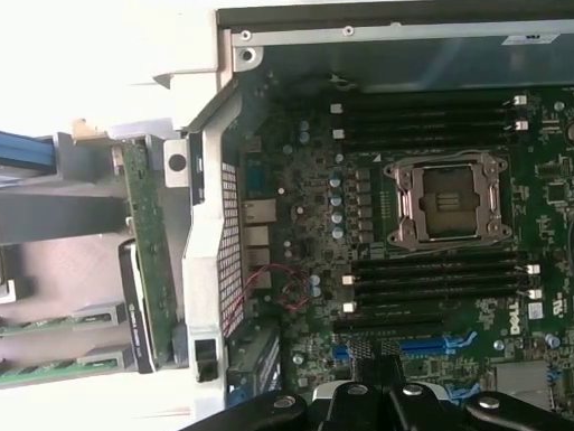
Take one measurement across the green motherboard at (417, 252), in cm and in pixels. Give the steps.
Real size ~ 25.8 cm
Edge pixels: (247, 248), (565, 257)
Size in pixels = sqrt((565 - 247)**2 + (257 - 248)**2) = 318 px
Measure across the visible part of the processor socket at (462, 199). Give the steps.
Real size ~ 8.3 cm
Edge pixels: (398, 204), (499, 197)
Size in pixels = sqrt((499 - 398)**2 + (204 - 197)**2) = 101 px
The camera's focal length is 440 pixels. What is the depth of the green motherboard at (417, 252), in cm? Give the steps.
Distance from the camera = focal length * real size / size in pixels = 440 * 25.8 / 318 = 35.7 cm
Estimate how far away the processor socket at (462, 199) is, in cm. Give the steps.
Distance from the camera = focal length * real size / size in pixels = 440 * 8.3 / 101 = 36.2 cm
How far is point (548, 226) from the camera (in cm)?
36.5
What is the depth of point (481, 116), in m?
0.36
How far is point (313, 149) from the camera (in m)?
0.36
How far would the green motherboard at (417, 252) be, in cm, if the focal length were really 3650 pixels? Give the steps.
Distance from the camera = focal length * real size / size in pixels = 3650 * 25.8 / 318 = 296.1 cm
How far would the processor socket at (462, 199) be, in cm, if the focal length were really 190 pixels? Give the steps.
Distance from the camera = focal length * real size / size in pixels = 190 * 8.3 / 101 = 15.6 cm
